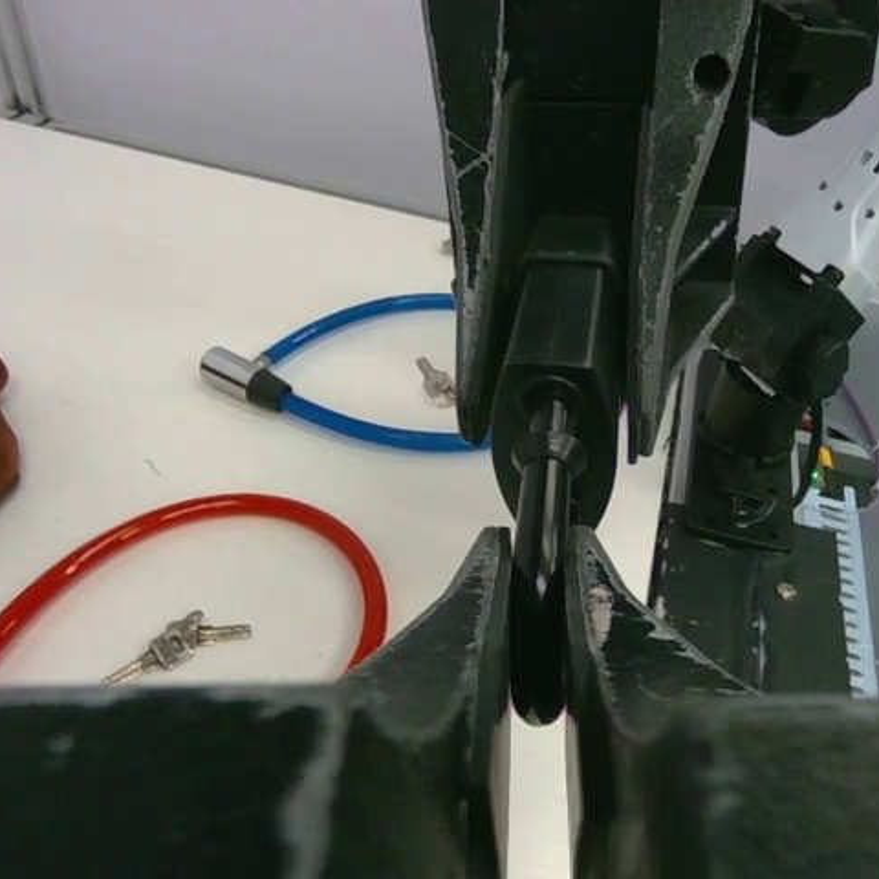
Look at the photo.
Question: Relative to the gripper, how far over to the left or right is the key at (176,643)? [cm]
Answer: Around 18.3cm to the left.

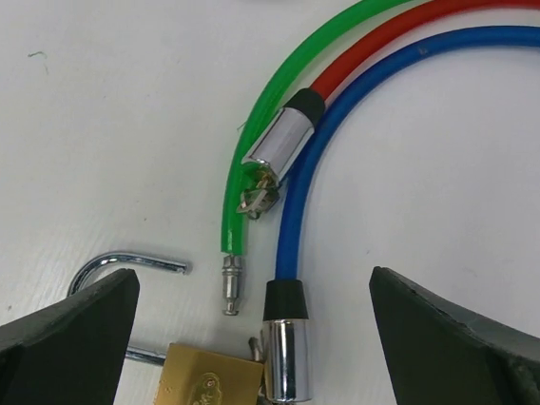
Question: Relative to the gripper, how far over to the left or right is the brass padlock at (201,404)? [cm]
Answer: Around 2.7cm to the left.

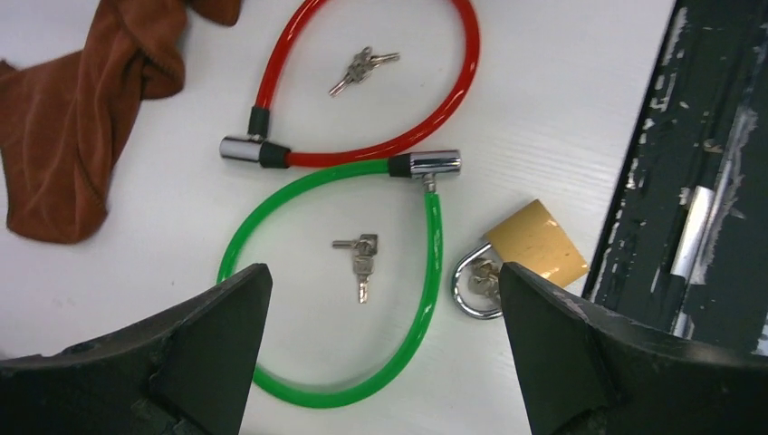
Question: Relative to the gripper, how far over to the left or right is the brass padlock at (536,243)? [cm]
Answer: Around 11.4cm to the right.

